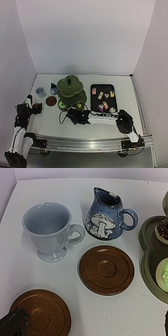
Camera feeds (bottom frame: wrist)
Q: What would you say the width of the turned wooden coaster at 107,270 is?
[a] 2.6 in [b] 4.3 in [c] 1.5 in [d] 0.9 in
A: b
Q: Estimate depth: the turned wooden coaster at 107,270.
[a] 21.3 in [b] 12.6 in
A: b
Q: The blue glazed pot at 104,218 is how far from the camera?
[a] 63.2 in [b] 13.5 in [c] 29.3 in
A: b
